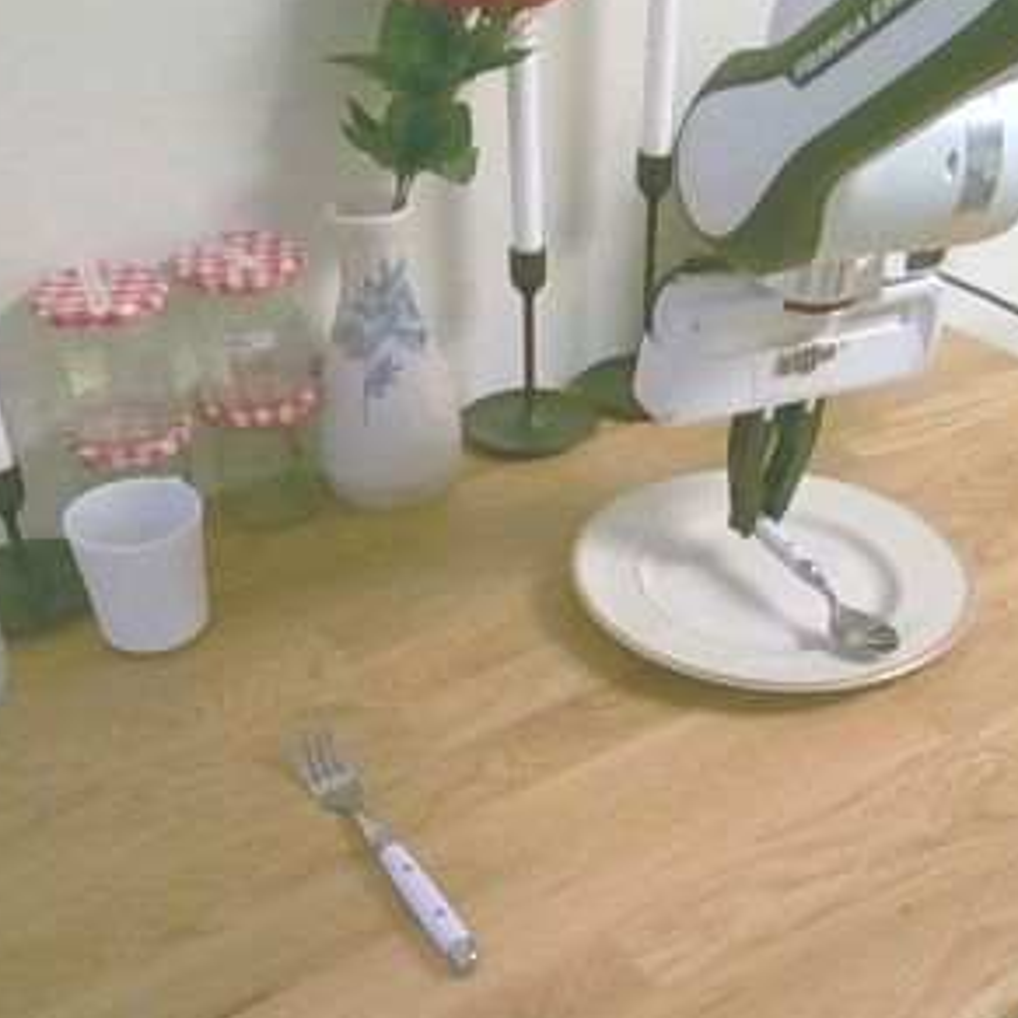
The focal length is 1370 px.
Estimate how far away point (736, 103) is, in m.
0.612
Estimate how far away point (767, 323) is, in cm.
78.9
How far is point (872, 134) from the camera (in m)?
0.555
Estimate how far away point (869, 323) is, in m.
0.825
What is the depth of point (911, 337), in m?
0.843
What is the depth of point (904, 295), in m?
0.814
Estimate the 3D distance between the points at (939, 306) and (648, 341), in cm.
18.7
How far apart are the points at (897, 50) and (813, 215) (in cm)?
9.1
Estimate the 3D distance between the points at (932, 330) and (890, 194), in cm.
23.4
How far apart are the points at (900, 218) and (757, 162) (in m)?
0.080
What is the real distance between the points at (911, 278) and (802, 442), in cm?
12.0
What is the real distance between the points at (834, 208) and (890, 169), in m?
0.033
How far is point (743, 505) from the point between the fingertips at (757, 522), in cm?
2.2
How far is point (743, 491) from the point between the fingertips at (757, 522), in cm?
3.2
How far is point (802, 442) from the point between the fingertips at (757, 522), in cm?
6.5
